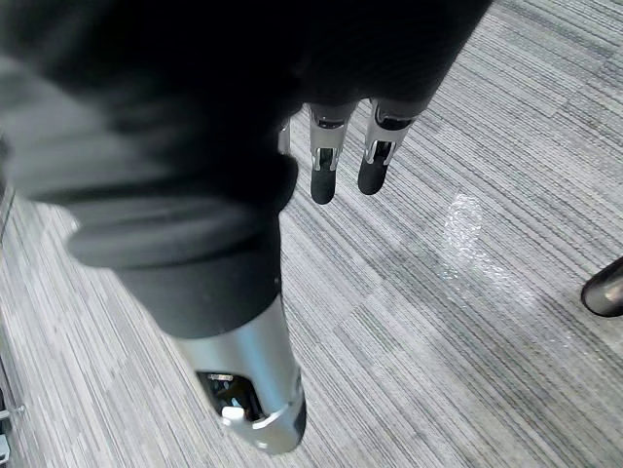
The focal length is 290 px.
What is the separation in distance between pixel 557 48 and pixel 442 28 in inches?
26.91

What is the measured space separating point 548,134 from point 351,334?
0.515 metres

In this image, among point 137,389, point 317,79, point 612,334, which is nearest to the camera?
point 317,79

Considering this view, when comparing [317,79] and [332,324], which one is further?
[332,324]

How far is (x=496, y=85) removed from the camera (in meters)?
0.547

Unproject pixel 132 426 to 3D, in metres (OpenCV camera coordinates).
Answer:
(-0.602, 0.636, 1.032)

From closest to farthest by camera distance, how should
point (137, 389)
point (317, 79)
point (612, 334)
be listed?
point (317, 79) → point (612, 334) → point (137, 389)

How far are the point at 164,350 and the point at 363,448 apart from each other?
67.6 cm

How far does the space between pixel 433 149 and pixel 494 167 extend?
0.383 ft

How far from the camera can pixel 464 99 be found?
579mm

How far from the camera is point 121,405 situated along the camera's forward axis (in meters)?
1.080

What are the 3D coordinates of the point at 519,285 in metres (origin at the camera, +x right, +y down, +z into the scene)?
(0.377, 0.068, 0.513)

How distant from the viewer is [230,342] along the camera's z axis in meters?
0.069

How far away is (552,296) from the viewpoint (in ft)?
1.606

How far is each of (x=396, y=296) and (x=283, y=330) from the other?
0.567m

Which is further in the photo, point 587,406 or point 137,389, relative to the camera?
point 137,389

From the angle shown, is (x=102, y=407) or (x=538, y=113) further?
(x=102, y=407)

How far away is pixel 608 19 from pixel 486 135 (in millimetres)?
257

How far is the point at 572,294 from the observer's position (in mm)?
476

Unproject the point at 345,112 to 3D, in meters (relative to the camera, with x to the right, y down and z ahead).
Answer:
(0.014, -0.045, 0.100)

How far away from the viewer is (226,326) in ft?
0.218

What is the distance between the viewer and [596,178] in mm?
474

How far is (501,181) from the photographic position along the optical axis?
534mm
